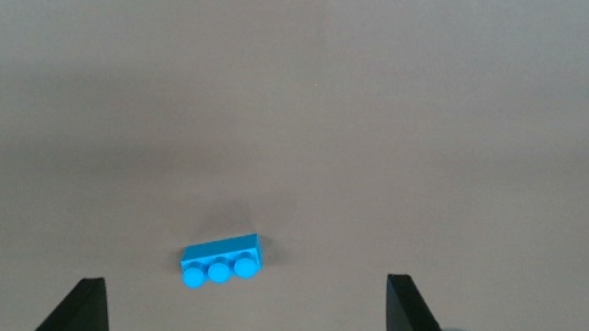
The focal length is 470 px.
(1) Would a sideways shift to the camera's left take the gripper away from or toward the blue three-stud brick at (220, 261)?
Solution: Toward
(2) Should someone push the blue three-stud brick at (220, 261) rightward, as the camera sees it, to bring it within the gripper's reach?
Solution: Yes
